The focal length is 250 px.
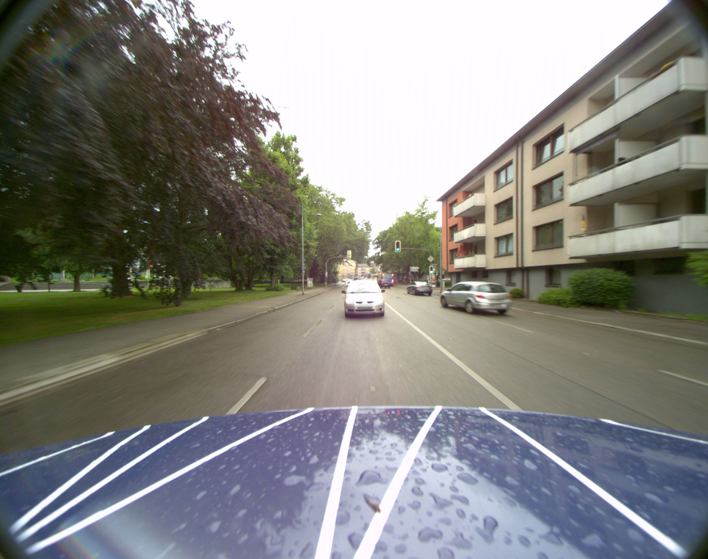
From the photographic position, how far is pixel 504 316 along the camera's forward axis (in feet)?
36.3

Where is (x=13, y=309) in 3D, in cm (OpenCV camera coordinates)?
(-1801, 141, 1310)

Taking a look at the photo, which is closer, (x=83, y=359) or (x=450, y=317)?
(x=83, y=359)

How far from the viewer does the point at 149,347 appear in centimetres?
604

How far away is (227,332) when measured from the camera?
8.62m

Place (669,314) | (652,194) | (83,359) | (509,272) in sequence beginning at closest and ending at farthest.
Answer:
(83,359) < (669,314) < (652,194) < (509,272)

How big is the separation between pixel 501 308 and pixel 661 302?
695cm

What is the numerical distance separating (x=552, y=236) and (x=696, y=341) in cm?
1037

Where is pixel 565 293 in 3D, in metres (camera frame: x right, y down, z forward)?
(11.36, 0.61, 13.48)

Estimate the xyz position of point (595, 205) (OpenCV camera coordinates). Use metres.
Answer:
(12.22, -3.90, 12.66)

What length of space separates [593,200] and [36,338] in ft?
69.7

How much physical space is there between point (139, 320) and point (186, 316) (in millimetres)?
1673

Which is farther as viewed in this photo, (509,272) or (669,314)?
(509,272)

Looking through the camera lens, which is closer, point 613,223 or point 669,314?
point 669,314

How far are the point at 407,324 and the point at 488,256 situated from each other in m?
16.9

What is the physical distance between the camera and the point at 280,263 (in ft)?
98.0

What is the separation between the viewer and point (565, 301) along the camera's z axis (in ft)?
43.0

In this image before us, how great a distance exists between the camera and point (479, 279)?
79.3 ft

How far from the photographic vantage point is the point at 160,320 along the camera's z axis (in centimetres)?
1003

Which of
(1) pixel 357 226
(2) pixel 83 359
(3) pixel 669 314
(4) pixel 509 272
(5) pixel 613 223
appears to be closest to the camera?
(2) pixel 83 359

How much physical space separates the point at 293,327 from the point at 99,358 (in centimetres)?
496

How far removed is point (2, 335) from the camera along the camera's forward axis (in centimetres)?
693

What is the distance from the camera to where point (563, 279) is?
14.9m
